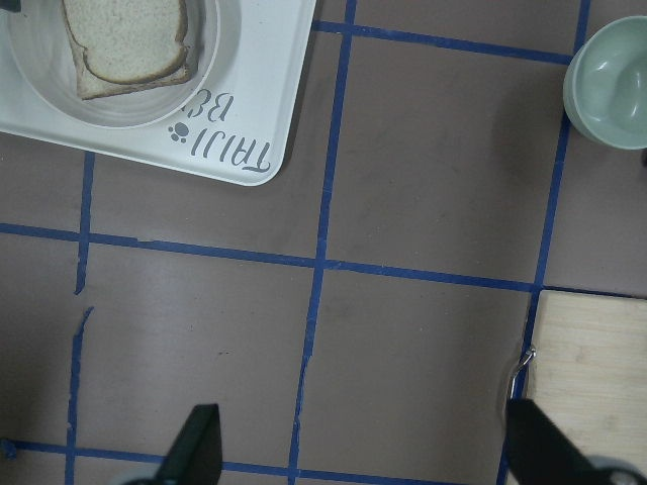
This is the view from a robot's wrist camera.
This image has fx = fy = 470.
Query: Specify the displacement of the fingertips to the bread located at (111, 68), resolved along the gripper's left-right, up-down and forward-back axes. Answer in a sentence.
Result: The TCP reaches the bread located at (111, 68) after a tool-frame translation of 215 mm left, 190 mm up and 304 mm forward.
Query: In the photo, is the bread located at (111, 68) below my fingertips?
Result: No.
